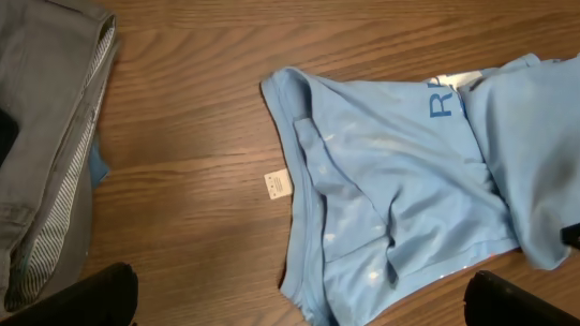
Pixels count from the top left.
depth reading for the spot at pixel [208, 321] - 0.337m.
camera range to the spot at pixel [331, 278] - 0.346m.
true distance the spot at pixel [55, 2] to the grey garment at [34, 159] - 0.108m.
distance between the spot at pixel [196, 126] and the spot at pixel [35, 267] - 0.166m.
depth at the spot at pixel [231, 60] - 0.345m.
